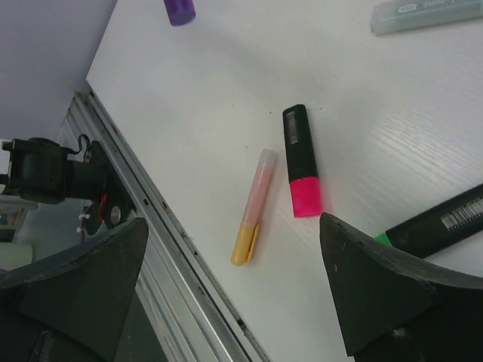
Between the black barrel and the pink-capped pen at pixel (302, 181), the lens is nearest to the black barrel.
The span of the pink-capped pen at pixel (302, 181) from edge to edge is 25mm.
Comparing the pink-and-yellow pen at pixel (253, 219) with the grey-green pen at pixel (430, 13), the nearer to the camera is the grey-green pen.
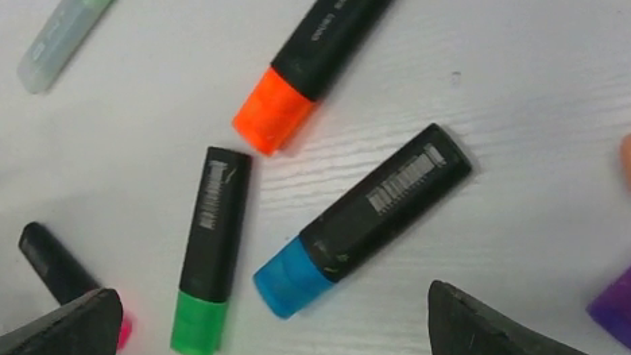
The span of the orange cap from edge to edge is 31mm.
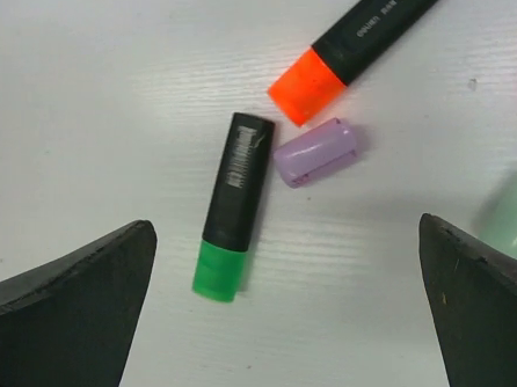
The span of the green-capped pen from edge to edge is 27mm.
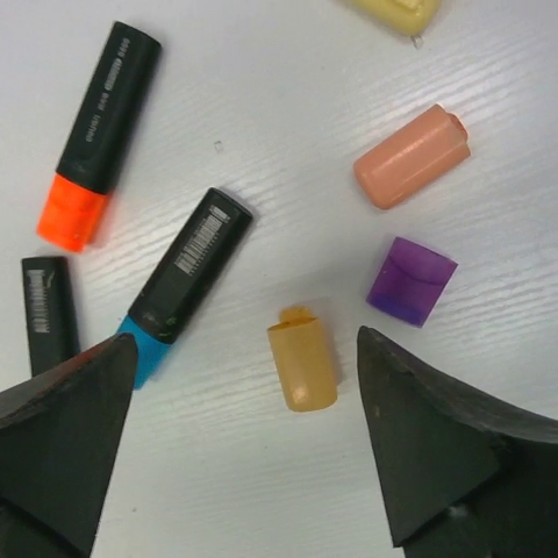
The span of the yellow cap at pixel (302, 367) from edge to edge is 26mm.
